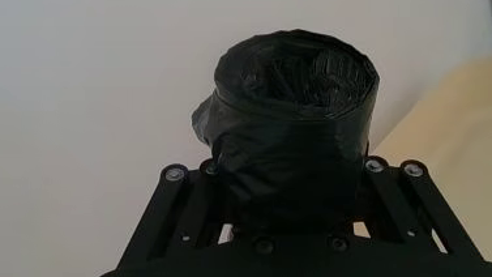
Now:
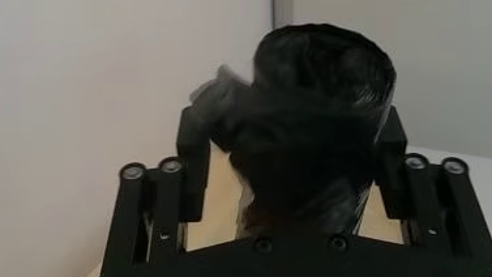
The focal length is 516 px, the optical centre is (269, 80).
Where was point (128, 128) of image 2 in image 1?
hidden
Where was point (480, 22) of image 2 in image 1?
out of view
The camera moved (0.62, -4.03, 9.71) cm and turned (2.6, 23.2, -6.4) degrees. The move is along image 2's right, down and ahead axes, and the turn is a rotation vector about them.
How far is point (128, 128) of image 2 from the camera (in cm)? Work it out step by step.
Same point in image 1: hidden, so can't triangulate
Depth ≈ 50.1 cm
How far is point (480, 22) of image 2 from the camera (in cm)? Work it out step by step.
Same point in image 1: out of view, so can't triangulate
Depth ≈ 76.1 cm
